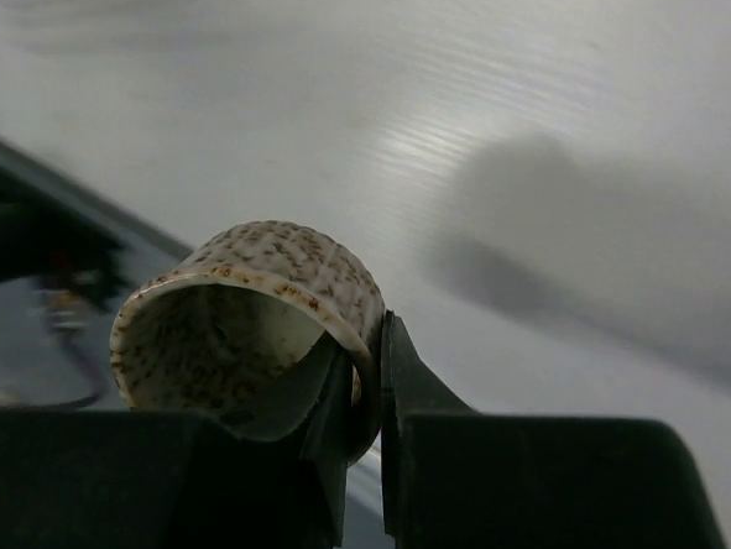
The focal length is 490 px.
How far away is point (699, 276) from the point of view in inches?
6.14

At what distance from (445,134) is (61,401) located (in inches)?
21.80

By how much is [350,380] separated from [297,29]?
18.1 cm

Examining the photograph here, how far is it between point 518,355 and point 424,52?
0.426ft

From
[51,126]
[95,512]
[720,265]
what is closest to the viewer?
[95,512]

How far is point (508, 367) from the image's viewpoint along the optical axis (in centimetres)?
21.0

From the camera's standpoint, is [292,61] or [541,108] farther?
[292,61]

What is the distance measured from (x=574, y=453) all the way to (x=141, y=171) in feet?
1.131

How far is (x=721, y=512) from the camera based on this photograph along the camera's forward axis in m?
0.176

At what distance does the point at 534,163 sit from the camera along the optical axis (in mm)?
176

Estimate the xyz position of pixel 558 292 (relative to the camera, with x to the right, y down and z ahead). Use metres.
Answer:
(0.075, 0.007, 0.186)

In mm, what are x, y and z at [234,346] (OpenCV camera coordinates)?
(-43, 24, 162)

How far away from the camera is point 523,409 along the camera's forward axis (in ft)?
0.697

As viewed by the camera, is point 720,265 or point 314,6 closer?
point 720,265

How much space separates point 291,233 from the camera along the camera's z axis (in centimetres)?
13.5

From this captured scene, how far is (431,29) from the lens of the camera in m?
0.182

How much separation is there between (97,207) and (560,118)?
1.125 ft

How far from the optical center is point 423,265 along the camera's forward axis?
0.718ft

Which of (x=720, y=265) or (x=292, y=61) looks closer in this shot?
(x=720, y=265)

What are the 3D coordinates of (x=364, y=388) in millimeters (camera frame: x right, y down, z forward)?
(0, 27, 114)

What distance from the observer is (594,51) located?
0.502 ft

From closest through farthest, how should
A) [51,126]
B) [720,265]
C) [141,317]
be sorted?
[141,317]
[720,265]
[51,126]

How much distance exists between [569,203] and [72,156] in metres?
0.363
